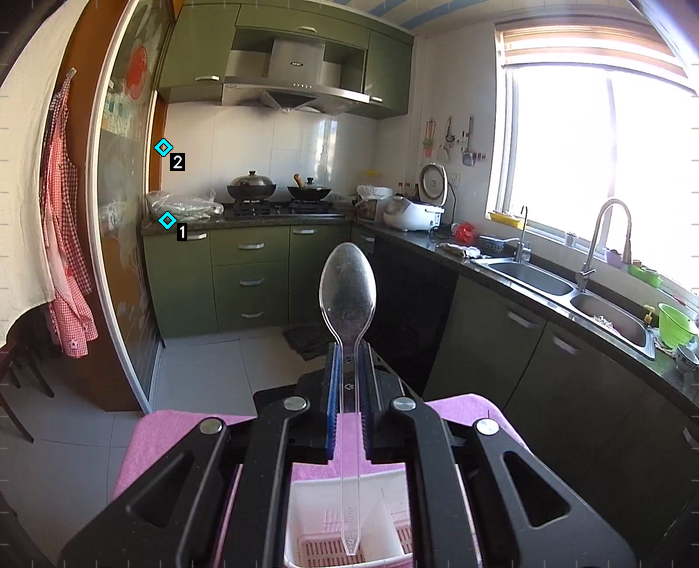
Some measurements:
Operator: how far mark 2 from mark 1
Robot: 0.68m
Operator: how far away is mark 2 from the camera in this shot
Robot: 1.37m
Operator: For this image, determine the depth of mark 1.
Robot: 1.24m
